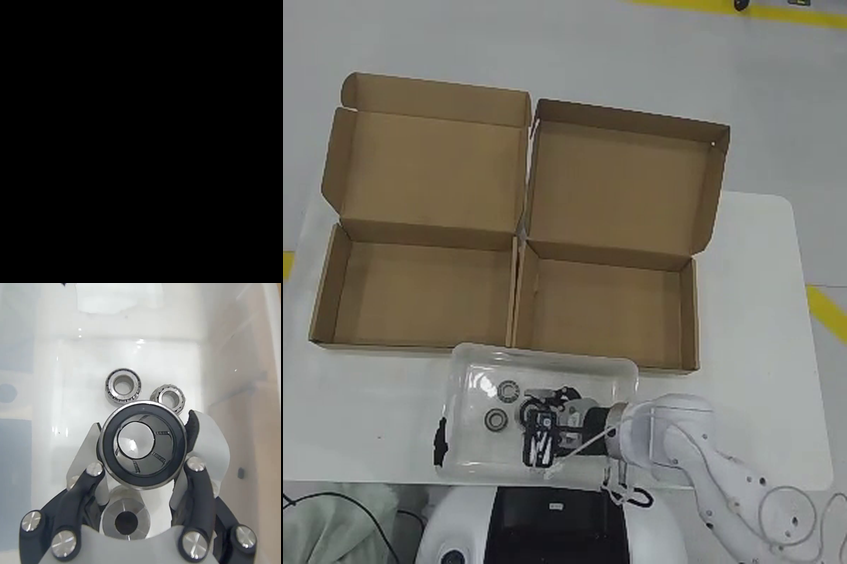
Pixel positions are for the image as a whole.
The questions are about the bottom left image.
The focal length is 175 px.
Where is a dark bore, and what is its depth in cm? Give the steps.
Location: (126, 520)
Endpoints: (118, 531), (135, 514)
Span in pixels = √((135 - 118)² + (531 - 514)²) = 24 px
Real span ≈ 1.8 cm
Depth = focal length × real span / span in pixels = 175 × 1.8 / 24 = 13.1 cm
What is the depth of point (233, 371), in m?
0.15
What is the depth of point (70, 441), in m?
0.19
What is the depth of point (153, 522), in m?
0.18
